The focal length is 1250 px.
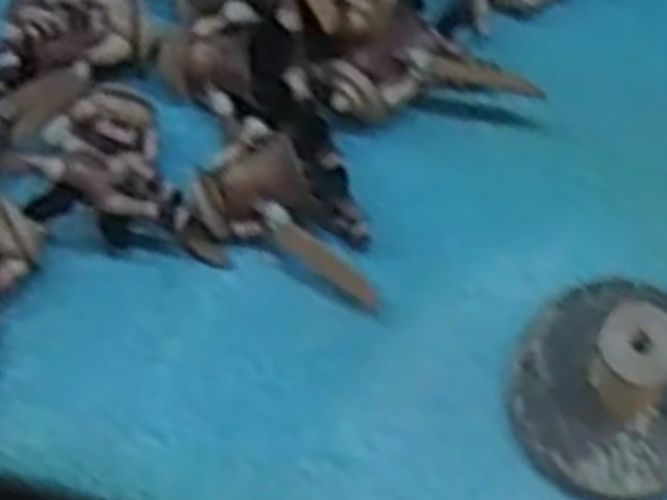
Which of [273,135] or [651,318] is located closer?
[651,318]

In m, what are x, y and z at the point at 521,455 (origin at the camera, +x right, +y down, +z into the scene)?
(0.066, 0.072, 0.437)

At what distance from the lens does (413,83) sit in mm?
481

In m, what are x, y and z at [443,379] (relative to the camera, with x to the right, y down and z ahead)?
(0.040, 0.047, 0.453)

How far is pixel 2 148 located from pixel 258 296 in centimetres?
11.1

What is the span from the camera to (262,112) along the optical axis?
470mm

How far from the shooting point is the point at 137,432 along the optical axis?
0.46m

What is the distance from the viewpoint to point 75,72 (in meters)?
0.49

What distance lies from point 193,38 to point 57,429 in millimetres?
153

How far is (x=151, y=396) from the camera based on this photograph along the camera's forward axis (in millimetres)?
461

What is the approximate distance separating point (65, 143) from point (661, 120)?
22.7 cm

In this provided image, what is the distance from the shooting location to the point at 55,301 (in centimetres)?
47.8

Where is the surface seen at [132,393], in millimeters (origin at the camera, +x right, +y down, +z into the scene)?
(-71, 51, 463)

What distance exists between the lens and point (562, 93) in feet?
1.62

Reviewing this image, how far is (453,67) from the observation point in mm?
479

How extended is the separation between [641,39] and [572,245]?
0.320ft

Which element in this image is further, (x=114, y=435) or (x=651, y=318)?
(x=114, y=435)

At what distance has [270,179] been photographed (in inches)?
18.16

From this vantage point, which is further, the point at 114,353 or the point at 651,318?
the point at 114,353

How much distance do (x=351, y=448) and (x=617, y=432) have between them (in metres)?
0.09

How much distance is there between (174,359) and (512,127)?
15.7 cm
